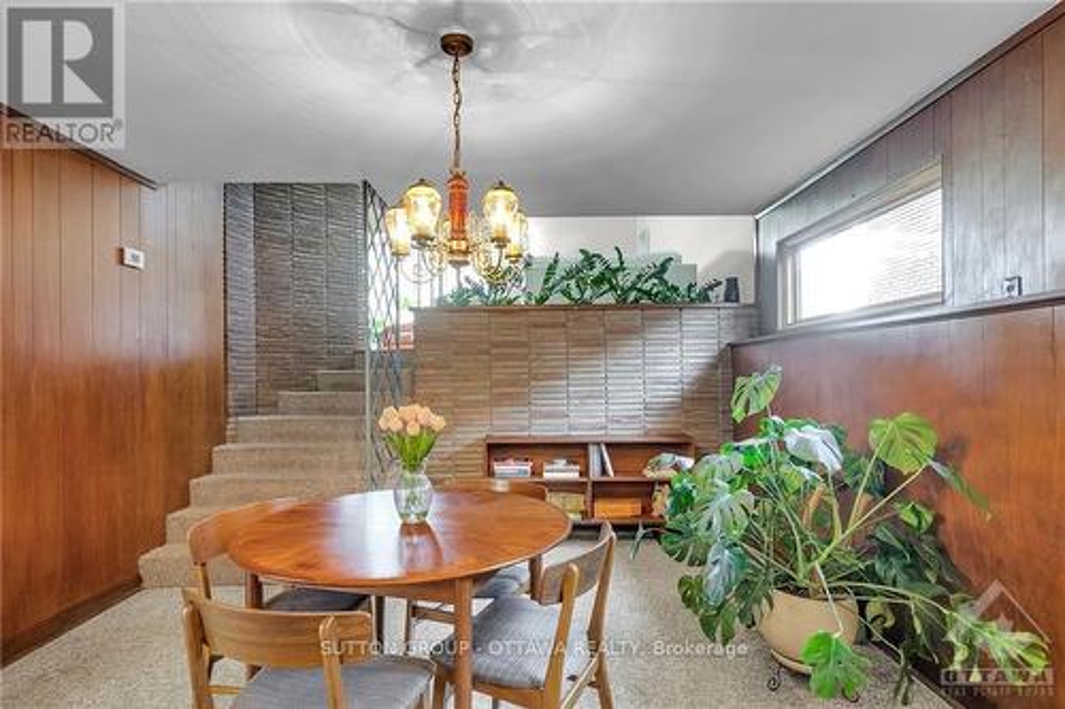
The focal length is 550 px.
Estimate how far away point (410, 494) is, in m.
1.905
